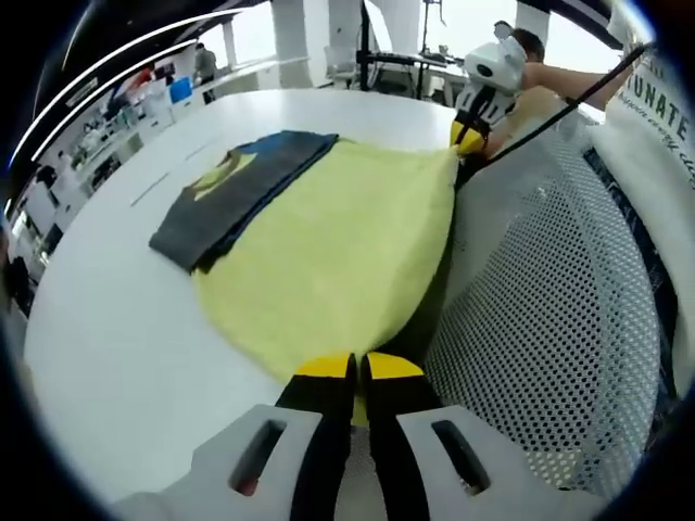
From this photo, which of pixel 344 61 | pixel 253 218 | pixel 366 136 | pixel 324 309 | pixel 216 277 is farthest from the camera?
pixel 344 61

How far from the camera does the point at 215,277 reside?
0.706ft

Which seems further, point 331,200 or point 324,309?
point 331,200

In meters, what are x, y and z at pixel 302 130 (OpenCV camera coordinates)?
(-0.116, -0.266, 0.427)

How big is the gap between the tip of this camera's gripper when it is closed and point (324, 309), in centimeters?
7.3

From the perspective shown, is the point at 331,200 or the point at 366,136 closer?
the point at 331,200

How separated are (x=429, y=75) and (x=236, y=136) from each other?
1.798 m

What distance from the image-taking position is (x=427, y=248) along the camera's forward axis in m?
0.180

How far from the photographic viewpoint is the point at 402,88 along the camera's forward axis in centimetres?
195.9

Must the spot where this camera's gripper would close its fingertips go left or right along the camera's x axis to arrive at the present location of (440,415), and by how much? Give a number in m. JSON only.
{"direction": "right", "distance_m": 0.029}

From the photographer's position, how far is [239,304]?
19.7 cm

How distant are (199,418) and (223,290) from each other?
133 millimetres

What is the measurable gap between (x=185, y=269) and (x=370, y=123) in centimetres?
44.7

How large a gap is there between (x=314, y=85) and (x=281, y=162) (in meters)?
4.156

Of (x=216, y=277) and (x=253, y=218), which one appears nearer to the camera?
(x=216, y=277)

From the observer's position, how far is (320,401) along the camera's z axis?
0.232 feet

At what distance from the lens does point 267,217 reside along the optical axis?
10.48 inches

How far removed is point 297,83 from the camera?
313.1 centimetres

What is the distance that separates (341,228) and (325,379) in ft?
0.612

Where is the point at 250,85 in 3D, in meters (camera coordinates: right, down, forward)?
(-1.395, -2.238, 2.147)

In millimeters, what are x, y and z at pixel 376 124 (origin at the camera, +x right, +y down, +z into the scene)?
(41, -285, 438)

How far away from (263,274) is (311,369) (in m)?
0.149

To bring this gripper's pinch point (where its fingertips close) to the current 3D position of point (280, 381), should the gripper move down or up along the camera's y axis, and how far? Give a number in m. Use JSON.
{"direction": "down", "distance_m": 0.049}

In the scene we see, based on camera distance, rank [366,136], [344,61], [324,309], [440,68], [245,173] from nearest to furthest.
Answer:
1. [324,309]
2. [245,173]
3. [366,136]
4. [440,68]
5. [344,61]

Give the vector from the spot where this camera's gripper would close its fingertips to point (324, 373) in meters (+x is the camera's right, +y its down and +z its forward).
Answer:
(-0.012, 0.000, -0.034)

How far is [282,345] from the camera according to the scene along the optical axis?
0.569 feet

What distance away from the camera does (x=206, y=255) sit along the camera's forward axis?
0.754 ft
